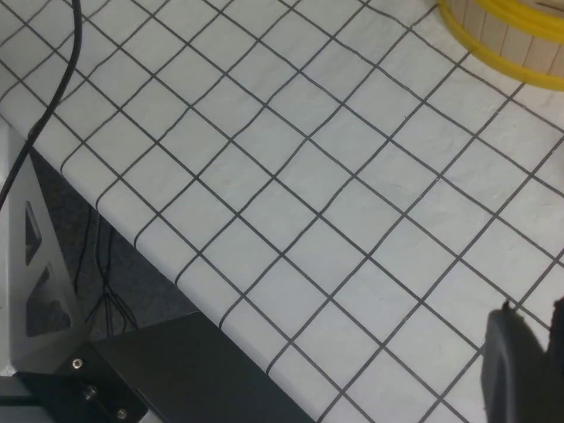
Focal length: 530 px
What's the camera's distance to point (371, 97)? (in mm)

416 mm.

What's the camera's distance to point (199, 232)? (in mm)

412 mm.

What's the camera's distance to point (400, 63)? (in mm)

420 mm.

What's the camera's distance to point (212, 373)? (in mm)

423 mm.

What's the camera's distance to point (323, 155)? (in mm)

409 mm.

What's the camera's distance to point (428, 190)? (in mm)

380 mm.

